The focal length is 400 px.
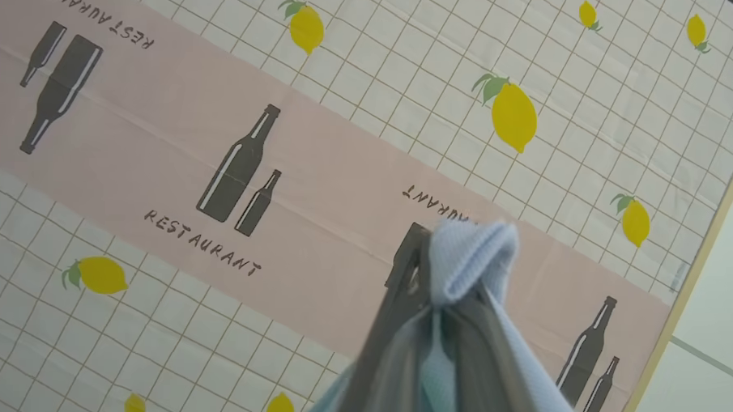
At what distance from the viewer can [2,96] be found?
0.642 m

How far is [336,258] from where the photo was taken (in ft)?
1.947

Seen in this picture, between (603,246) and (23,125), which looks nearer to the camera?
(603,246)

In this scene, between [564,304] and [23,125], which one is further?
[23,125]

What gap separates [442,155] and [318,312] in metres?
0.299

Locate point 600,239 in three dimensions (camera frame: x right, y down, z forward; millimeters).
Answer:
(368, 53, 576)

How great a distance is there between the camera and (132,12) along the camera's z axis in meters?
0.639

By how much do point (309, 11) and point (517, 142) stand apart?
377mm

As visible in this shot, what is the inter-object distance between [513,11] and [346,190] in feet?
1.294

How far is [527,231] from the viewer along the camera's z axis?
0.583 meters

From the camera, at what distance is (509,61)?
60.9 centimetres

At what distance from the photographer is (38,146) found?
0.632 meters

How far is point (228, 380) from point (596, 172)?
2.118 feet

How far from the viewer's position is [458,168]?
59.4 centimetres

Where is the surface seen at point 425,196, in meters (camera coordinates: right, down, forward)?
(0.091, -0.015, 0.593)

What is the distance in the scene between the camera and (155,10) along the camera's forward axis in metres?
0.637

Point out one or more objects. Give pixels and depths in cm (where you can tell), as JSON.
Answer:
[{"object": "light blue garment", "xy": [473, 248]}, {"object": "lemon-and-bottle screen", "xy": [225, 139], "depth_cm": 61.6}]
